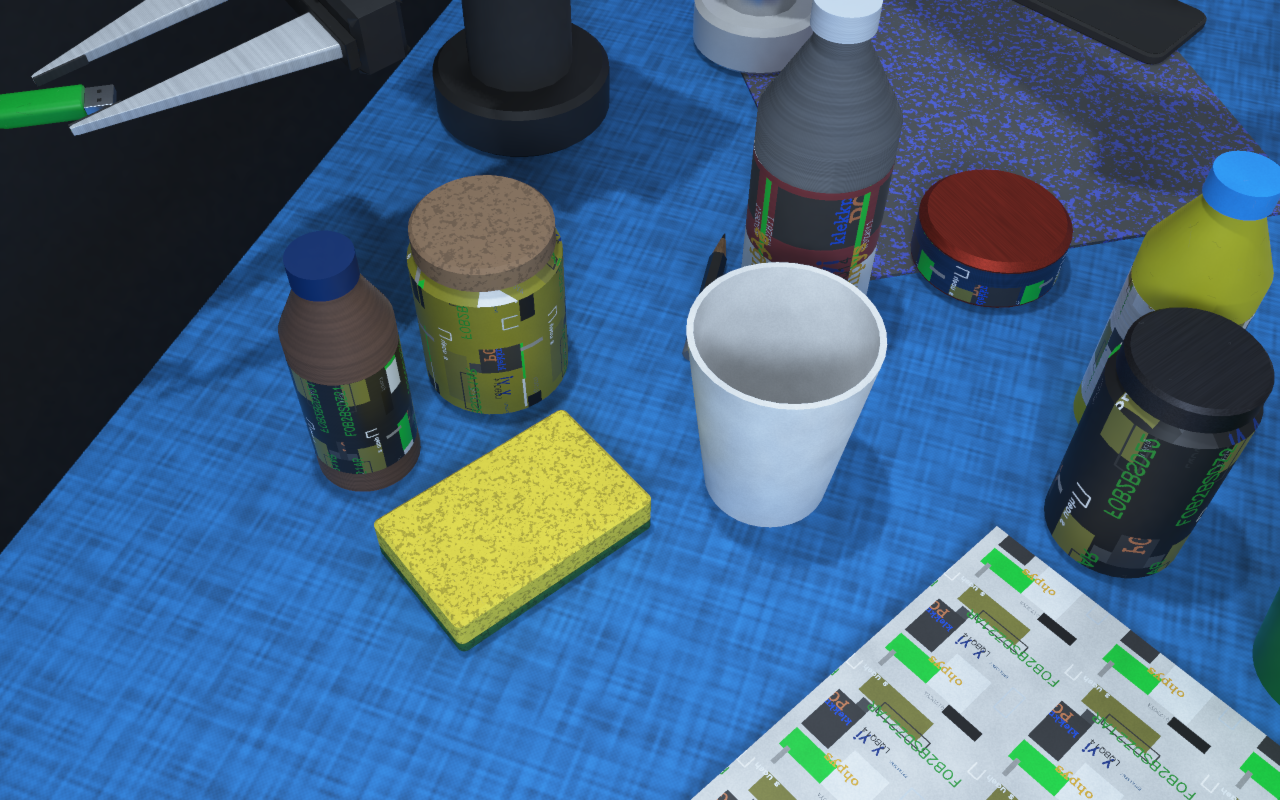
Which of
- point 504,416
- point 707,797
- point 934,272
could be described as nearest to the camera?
point 707,797

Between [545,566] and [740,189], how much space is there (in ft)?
1.001

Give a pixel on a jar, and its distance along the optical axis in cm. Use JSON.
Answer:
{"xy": [489, 293], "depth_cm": 57.7}

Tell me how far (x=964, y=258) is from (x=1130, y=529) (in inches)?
7.33

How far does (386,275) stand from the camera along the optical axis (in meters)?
0.710

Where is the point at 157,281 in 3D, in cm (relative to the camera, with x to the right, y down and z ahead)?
(-30.5, -7.5, 78.5)

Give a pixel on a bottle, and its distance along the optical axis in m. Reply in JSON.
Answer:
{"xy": [825, 149], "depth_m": 0.562}

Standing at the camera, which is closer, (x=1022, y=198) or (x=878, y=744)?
(x=878, y=744)

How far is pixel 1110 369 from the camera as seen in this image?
1.731 ft

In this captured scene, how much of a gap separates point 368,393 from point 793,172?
0.720 ft

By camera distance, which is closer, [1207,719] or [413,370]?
[1207,719]

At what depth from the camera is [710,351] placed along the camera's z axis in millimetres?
579

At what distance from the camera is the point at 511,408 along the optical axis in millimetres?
637

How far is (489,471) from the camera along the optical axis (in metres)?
0.592

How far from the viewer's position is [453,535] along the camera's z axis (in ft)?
1.866

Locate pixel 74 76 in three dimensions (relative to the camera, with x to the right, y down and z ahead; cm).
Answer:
(-30.3, -17.3, 66.6)

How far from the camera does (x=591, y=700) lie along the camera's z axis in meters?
0.544

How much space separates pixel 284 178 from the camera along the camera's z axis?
89.6 cm

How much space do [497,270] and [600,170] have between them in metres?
0.225
